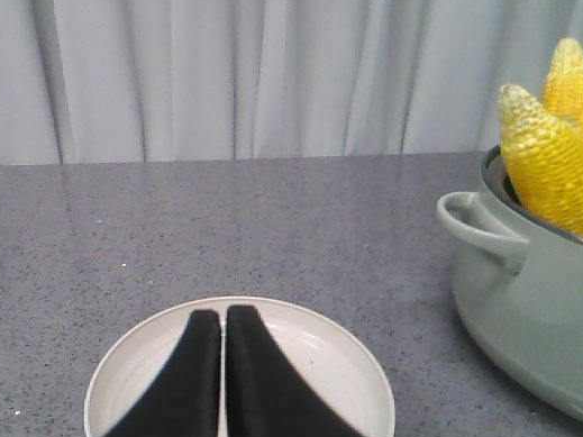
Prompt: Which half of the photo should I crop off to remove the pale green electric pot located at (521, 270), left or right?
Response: right

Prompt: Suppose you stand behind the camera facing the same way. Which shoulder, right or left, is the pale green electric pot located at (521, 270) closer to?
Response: right

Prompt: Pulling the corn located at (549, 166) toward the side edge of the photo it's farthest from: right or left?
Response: left

